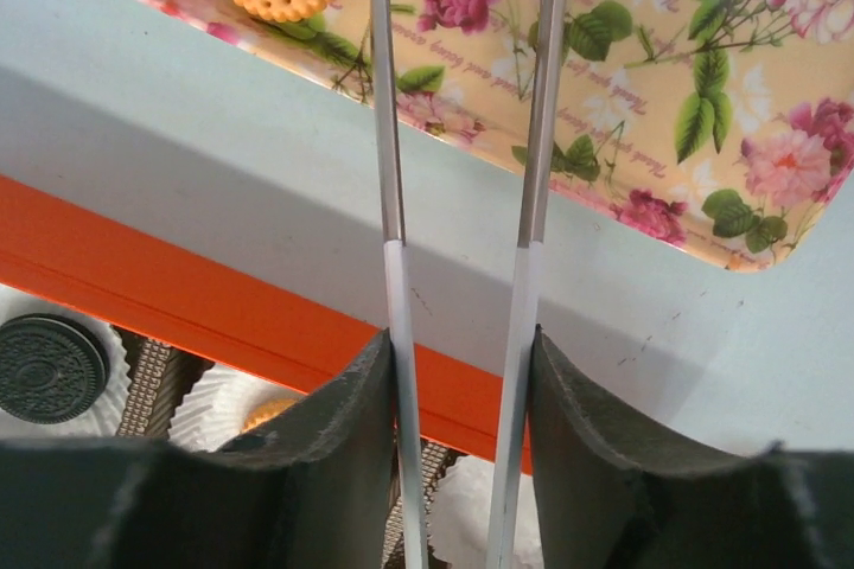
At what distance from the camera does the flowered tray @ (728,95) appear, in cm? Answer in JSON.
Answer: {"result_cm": 19.1}
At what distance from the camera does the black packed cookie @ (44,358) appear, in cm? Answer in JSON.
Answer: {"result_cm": 20.6}
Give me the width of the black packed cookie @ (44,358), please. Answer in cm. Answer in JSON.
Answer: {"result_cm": 4.6}
